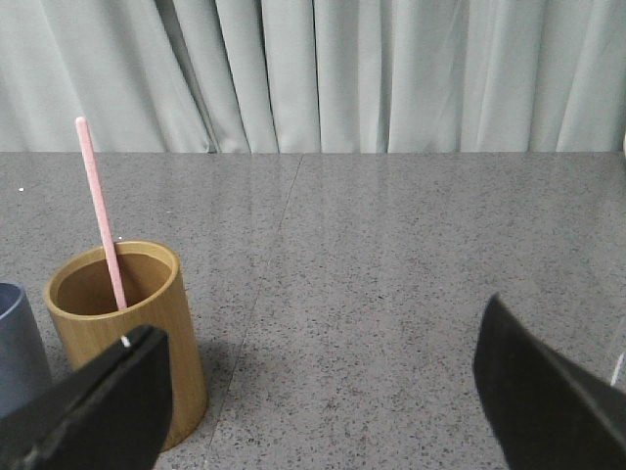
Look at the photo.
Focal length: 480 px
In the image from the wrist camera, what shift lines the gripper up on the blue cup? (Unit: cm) left 19.3; down 13.3
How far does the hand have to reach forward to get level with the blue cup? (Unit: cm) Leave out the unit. 16.7
